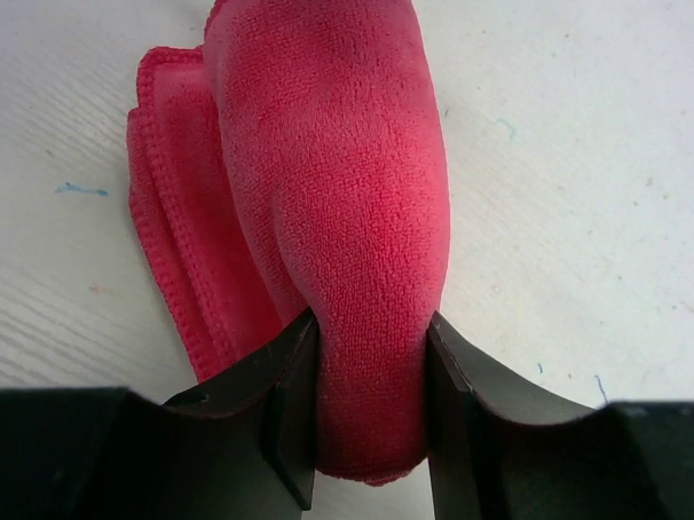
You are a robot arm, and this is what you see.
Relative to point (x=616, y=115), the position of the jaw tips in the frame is lower.
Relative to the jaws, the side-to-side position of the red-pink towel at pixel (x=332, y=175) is 0.010 metres left.
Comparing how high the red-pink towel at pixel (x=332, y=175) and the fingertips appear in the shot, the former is higher.
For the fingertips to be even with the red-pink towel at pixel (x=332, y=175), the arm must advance 0.010 metres.
